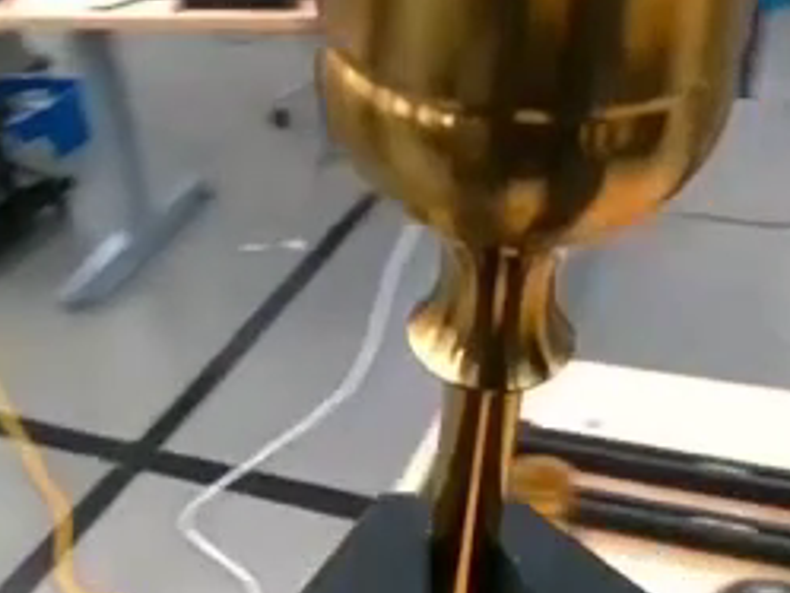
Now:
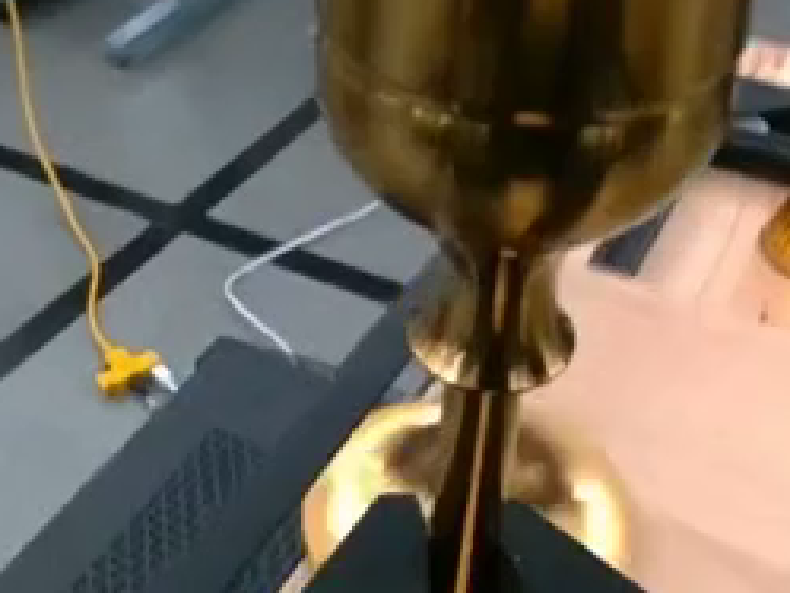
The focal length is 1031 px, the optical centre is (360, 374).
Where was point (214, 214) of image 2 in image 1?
[169, 446]
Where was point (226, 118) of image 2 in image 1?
[176, 348]
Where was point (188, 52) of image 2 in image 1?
[139, 286]
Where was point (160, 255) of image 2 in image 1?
[122, 496]
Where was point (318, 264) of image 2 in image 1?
[274, 485]
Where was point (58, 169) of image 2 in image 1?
[24, 423]
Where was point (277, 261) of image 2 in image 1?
[233, 486]
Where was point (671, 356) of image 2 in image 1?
out of view
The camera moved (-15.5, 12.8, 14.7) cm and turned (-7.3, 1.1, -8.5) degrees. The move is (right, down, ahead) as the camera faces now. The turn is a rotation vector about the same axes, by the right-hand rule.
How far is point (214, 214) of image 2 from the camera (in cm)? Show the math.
Same point in image 1: (169, 446)
Lens distortion: small
With the camera's turn undone = (169, 446) rotated by (7.3, -1.1, 8.5) degrees = (149, 284)
Disparity in y = 284 - 214 = 70 px
Pixels from centre = 284 - 374 = -90 px
Depth = (focal length * move down - pixels from centre * move ahead) / disparity = (1031 * 12.8 - (-90) * 14.7) / 70 = (13196.8 - (-1323)) / 70 = 14519.8 / 70 = 207.4 cm
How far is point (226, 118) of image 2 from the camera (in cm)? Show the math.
Same point in image 1: (176, 348)
Lens distortion: small
With the camera's turn undone = (176, 348) rotated by (7.3, -1.1, 8.5) degrees = (169, 187)
Disparity in y = 187 - 118 = 69 px
Pixels from centre = 187 - 374 = -187 px
Depth = (focal length * move down - pixels from centre * move ahead) / disparity = (1031 * 12.8 - (-187) * 14.7) / 69 = (13196.8 - (-2748.9)) / 69 = 15945.7 / 69 = 231.1 cm
